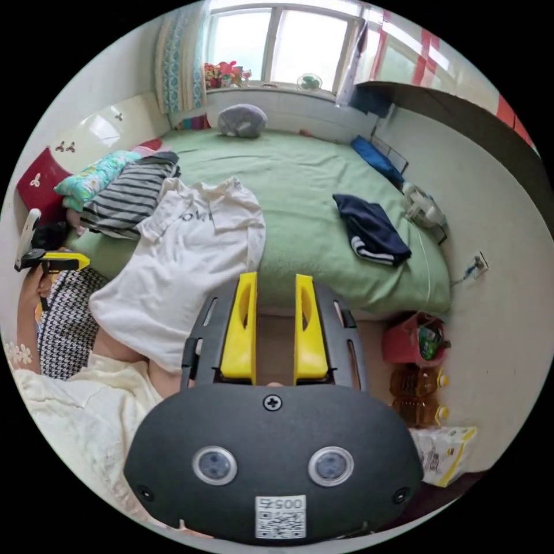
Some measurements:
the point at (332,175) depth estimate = 700 mm
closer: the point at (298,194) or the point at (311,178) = the point at (298,194)
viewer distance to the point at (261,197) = 535 mm
